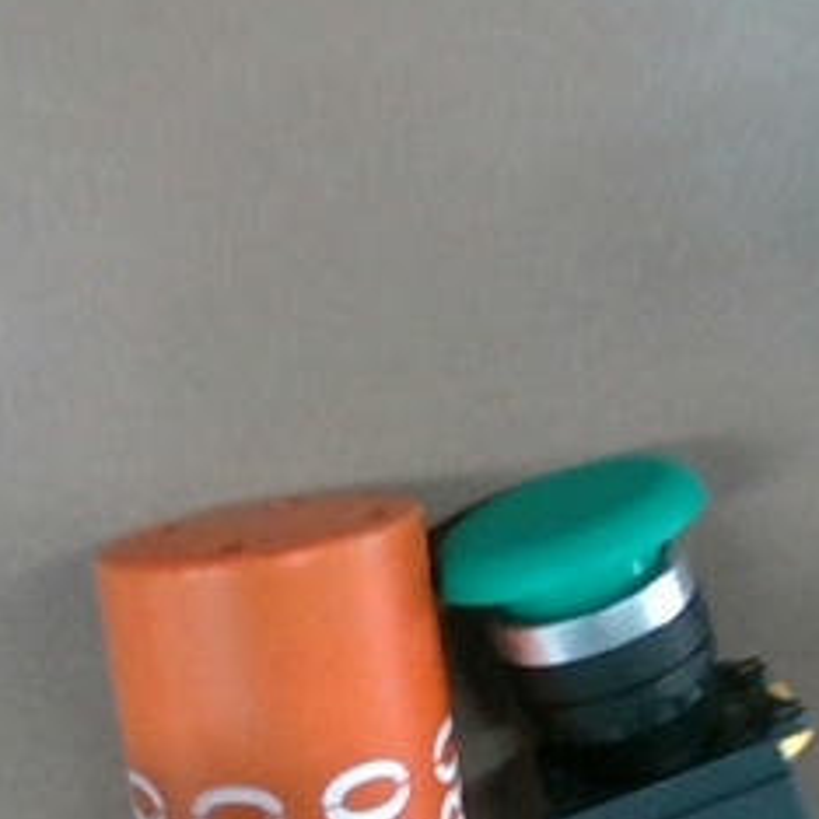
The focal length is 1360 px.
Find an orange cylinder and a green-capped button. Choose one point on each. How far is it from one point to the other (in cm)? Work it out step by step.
Orange cylinder: at (271, 628), depth ≈ 17.4 cm
Green-capped button: at (558, 547), depth ≈ 18.1 cm
Difference in the image plane ≈ 3.9 cm
Depth difference = 18.1 − 17.4 = 0.7 cm
Total distance = √(difference in the image plane² + depth difference²) = √(3.9² + 0.7²) = 4.0 cm
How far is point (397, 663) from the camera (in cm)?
17.8
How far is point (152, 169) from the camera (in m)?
0.200
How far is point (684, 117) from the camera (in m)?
0.195
